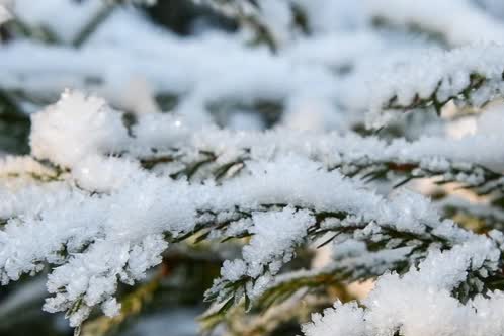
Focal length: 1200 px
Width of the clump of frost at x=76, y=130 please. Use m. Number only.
0.040
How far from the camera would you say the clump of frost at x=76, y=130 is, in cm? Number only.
51.2
